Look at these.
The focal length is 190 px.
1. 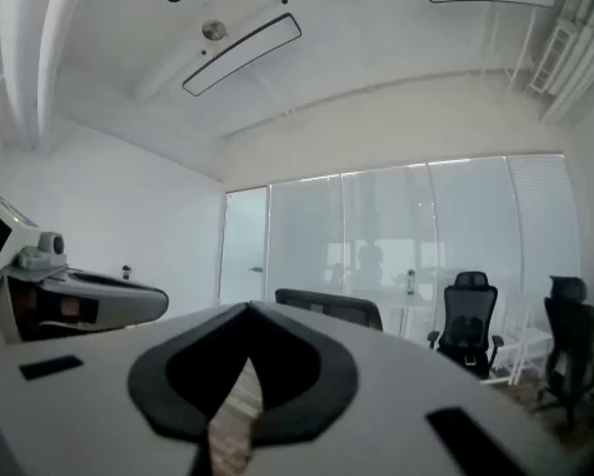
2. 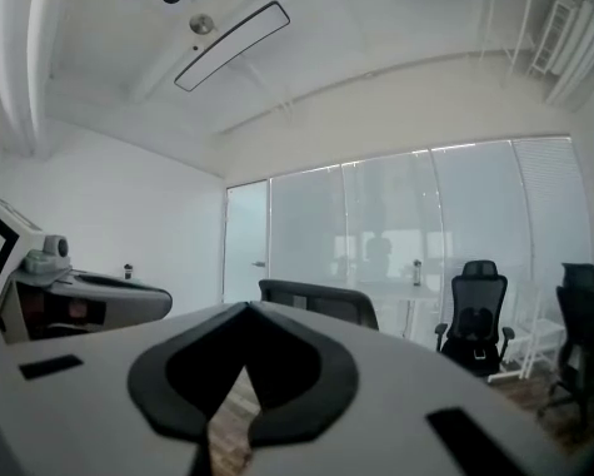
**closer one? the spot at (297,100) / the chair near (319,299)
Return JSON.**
{"value": "chair near (319,299)"}

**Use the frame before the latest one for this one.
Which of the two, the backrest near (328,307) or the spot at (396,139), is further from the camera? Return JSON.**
{"value": "spot at (396,139)"}

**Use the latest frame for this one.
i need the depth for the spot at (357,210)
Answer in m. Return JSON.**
{"value_m": 2.30}

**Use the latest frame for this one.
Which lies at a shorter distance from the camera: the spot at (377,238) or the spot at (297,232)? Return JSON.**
{"value": "spot at (377,238)"}

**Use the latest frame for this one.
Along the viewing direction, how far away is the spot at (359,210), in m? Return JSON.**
{"value_m": 2.29}

